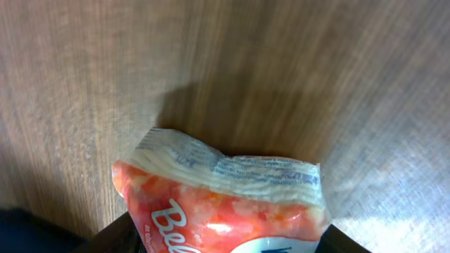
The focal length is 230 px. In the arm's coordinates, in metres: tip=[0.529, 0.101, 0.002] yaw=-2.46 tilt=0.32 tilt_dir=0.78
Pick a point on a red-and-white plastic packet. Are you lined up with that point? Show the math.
Red-and-white plastic packet: at (214, 203)
Where the gripper would land: (232, 186)
Gap right in the image ≈ 0.004 m
Gap up in the image ≈ 0.024 m (measured in the arm's xy plane; from this camera angle, the point appears below the landing spot)
Image right, in the arm's axes = (cos(yaw), sin(yaw)) = (cos(-2.46), sin(-2.46)) = (-0.777, -0.630)
Image up, in the arm's axes = (-sin(yaw), cos(yaw)) = (0.630, -0.777)
Move = gap right * image right + gap up * image up = 0.004 * (-0.777, -0.630) + 0.024 * (0.630, -0.777) = (0.012, -0.021) m
Goal = tip + move = (0.529, 0.101) + (0.012, -0.021) = (0.541, 0.080) m
Distance to move = sqrt(0.012^2 + (-0.021)^2) = 0.024 m
Lined up (within 0.02 m)? 0.024 >= 0.02, so no
